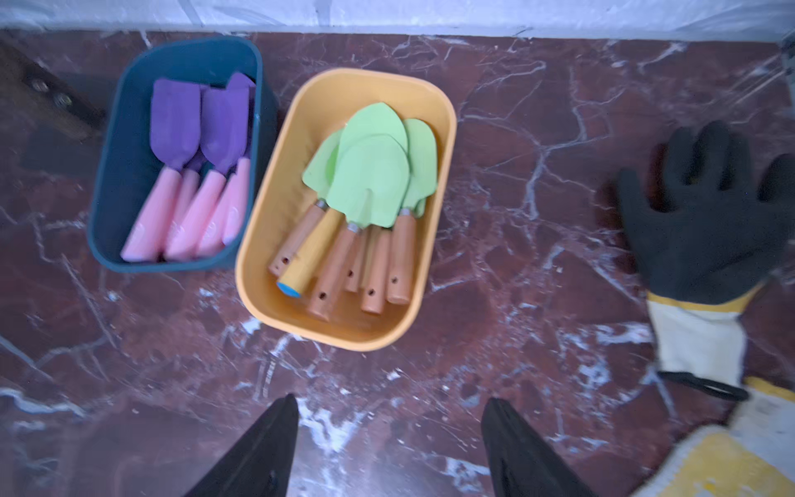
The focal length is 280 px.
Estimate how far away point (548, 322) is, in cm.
27.7
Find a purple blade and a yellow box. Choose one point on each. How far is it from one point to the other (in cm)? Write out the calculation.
Purple blade: at (175, 125), depth ≈ 33.5 cm
Yellow box: at (340, 90), depth ≈ 30.3 cm
Difference across the image ≈ 20.5 cm
Depth difference = 33.5 − 30.3 = 3.2 cm
Total distance = √(difference across the image² + depth difference²) = √(20.5² + 3.2²) = 20.7 cm
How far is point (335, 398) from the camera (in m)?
0.28
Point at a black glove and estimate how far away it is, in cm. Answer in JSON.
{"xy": [708, 247], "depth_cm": 25.6}
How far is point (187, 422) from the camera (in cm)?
28.0
